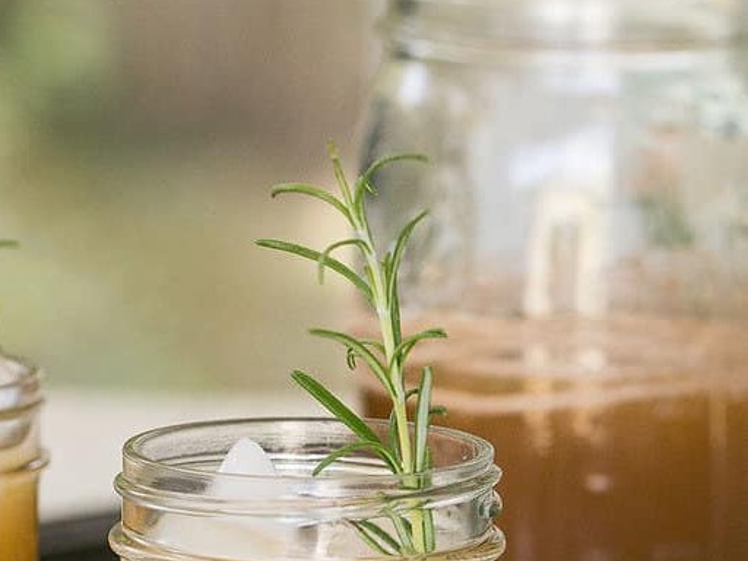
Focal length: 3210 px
Which one's further back, the glass jar rim at (x=297, y=466) or pixel (x=611, y=444)?
Pixel (x=611, y=444), by depth.
What's the z-distance of the green rosemary leaf at (x=319, y=260) from the camera? A rough figure will do.
Roughly 58 cm.
Looking at this photo, what's the depth of the ice cube at (x=234, y=529)? A rough figure will do.
Depth: 59 cm.
How much farther into the scene does pixel (x=583, y=469) lie than the rosemary sprig garnish at (x=393, y=447)? A rough figure will do.
18 cm farther.
